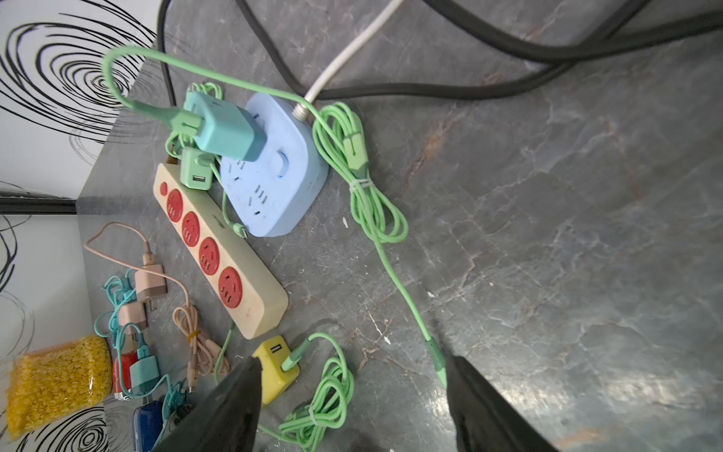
Which way should a virtual pan shift the view, left or right, so that the teal adapter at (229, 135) drifts toward the centre?
left
If you stood behind the camera looking the way it points, which hand would be on the side of the teal adapter: right or left?
left
